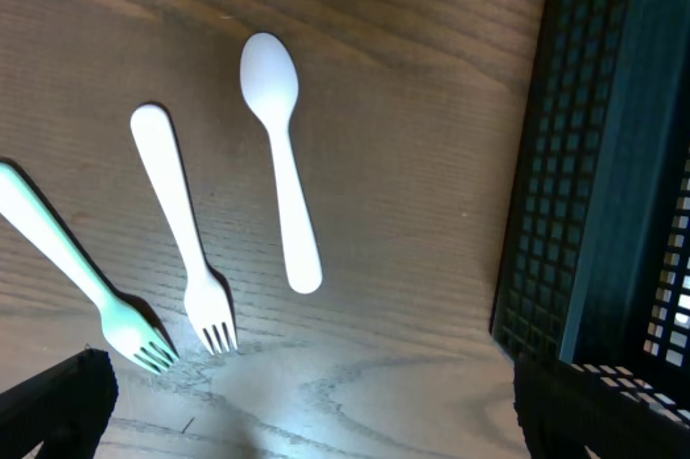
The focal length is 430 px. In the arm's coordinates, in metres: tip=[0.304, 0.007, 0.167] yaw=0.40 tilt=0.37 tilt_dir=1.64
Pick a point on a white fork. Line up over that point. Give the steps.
White fork: at (206, 298)
Where the gripper would land: (270, 245)
Gap right in the image ≈ -0.040 m
Gap up in the image ≈ -0.033 m
Image right, in the arm's axes = (cos(yaw), sin(yaw)) = (cos(0.40), sin(0.40)) = (0.921, 0.389)
Image up, in the arm's axes = (-sin(yaw), cos(yaw)) = (-0.389, 0.921)
Move = gap right · image right + gap up · image up = -0.040 · (0.921, 0.389) + (-0.033) · (-0.389, 0.921) = (-0.024, -0.046) m
Goal = tip + move = (0.304, 0.007) + (-0.024, -0.046) = (0.280, -0.039) m
Length of the move = √((-0.024)² + (-0.046)²) = 0.052 m
Already lined up (within 0.02 m)? 0.052 ≥ 0.02, so no
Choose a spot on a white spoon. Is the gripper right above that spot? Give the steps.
White spoon: at (268, 70)
Where the gripper would land: (270, 245)
Gap right in the image ≈ -0.002 m
Gap up in the image ≈ 0.106 m
Image right, in the arm's axes = (cos(yaw), sin(yaw)) = (cos(0.40), sin(0.40)) = (0.921, 0.389)
Image up, in the arm's axes = (-sin(yaw), cos(yaw)) = (-0.389, 0.921)
Move = gap right · image right + gap up · image up = -0.002 · (0.921, 0.389) + 0.106 · (-0.389, 0.921) = (-0.043, 0.097) m
Goal = tip + move = (0.304, 0.007) + (-0.043, 0.097) = (0.261, 0.104) m
Length of the move = √((-0.043)² + 0.097²) = 0.106 m
Lined up (within 0.02 m)? 0.106 ≥ 0.02, so no
